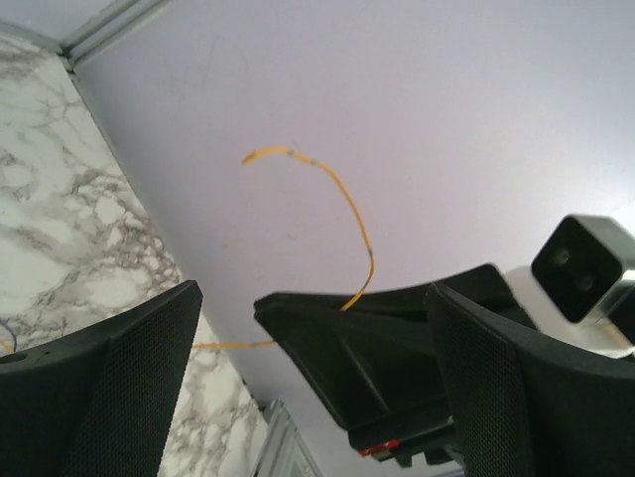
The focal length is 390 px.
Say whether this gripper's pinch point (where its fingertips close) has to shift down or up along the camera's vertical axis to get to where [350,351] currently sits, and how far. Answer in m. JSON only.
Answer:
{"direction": "down", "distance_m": 0.032}

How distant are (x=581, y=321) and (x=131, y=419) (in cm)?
19.3

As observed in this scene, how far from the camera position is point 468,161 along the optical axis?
61.7 cm

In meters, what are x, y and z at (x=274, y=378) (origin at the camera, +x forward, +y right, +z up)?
(0.754, -0.083, -0.269)

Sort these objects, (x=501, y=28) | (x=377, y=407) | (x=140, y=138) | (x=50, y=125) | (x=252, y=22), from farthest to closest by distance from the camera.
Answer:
(x=140, y=138)
(x=252, y=22)
(x=501, y=28)
(x=50, y=125)
(x=377, y=407)

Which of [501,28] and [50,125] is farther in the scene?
[501,28]

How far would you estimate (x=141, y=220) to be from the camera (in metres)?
0.61

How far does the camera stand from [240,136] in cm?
66.0

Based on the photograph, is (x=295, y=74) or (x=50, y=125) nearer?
(x=50, y=125)

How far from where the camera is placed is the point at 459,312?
114 mm

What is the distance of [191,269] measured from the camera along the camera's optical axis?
725 millimetres

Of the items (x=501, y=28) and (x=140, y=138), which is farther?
(x=140, y=138)

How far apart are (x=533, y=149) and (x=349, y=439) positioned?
570 millimetres

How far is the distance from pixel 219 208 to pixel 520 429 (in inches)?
25.84

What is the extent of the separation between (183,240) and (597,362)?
707mm

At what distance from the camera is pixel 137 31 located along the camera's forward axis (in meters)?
0.64

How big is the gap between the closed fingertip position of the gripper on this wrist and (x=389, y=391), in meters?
0.07

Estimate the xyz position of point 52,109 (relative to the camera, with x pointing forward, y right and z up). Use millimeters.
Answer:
(534, -368, 180)

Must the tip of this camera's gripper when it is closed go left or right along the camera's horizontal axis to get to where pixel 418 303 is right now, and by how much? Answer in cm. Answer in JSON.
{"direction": "right", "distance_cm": 5.5}

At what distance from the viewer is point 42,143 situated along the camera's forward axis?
49.1 centimetres

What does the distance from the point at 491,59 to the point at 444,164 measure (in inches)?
6.56

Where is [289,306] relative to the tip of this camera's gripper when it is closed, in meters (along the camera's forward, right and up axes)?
(0.013, -0.005, -0.010)

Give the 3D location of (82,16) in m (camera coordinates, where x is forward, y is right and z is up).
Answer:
(0.612, -0.373, 0.355)

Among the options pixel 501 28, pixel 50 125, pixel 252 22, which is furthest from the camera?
pixel 252 22

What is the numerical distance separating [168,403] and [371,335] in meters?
0.09

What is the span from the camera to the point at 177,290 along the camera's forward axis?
13.2cm

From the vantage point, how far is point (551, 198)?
2.003 ft
